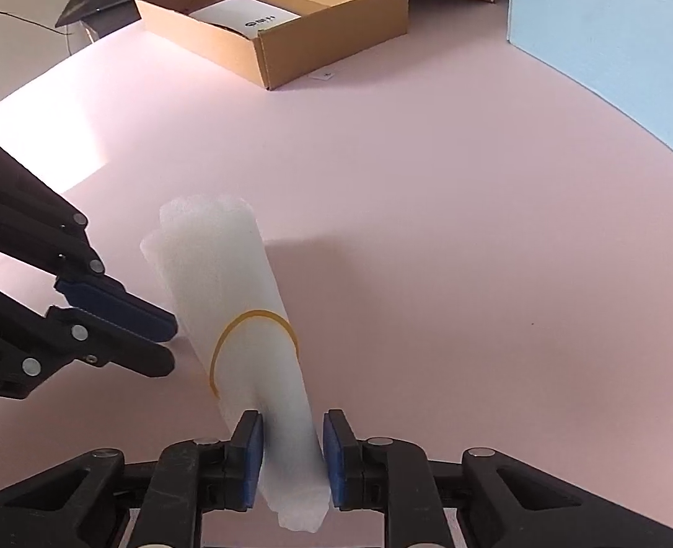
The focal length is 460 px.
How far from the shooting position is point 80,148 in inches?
13.12

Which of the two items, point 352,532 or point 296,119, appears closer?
point 352,532

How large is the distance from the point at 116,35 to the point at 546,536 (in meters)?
0.628

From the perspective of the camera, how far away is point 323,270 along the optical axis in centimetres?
23.6

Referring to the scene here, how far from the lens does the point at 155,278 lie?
0.242 meters

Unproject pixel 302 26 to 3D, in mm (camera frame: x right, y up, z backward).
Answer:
(-22, 193, -324)

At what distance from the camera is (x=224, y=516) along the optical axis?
0.165 meters

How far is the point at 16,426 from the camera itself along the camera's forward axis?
194mm

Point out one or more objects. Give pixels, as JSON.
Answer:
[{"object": "band", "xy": [258, 314]}]

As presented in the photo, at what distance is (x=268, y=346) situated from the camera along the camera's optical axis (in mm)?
160

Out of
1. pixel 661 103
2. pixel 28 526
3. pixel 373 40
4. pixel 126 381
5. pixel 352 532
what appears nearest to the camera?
pixel 28 526

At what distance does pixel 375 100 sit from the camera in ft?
1.070

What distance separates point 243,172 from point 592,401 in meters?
0.238

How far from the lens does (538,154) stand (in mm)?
280

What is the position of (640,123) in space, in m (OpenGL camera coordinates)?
(0.246, 0.124, -0.300)

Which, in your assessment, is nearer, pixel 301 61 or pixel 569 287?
pixel 569 287

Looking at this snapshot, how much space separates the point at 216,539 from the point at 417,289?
14.7 centimetres

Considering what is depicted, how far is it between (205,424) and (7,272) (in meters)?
0.196
